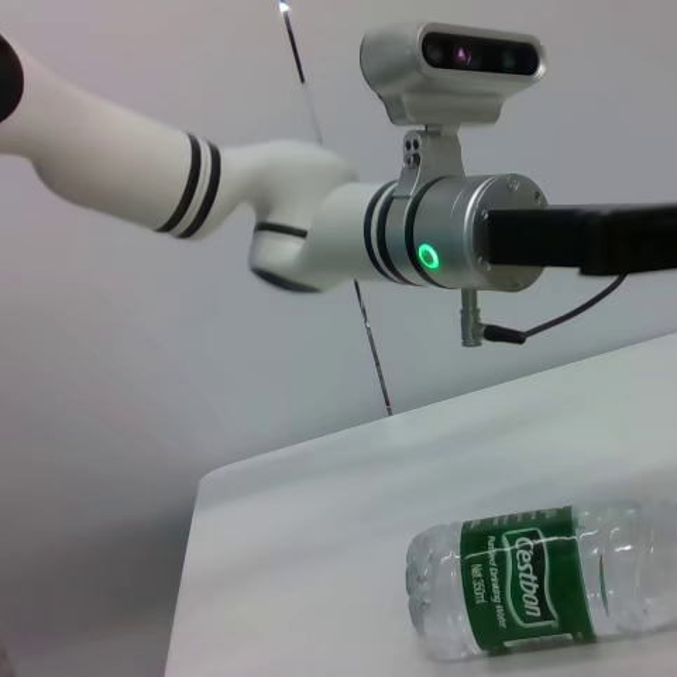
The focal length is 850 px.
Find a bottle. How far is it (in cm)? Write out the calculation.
Location: (577, 574)
Edges: (587, 505), (604, 637)
Size in the image = sqrt((604 - 587)^2 + (637 - 505)^2) = 133 px
True size ≈ 5.9 cm
Depth = focal length * true size / size in the image = 850 * 5.9 / 133 = 37.7 cm
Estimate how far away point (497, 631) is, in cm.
38.7
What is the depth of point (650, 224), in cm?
33.0
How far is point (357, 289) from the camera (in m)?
0.851
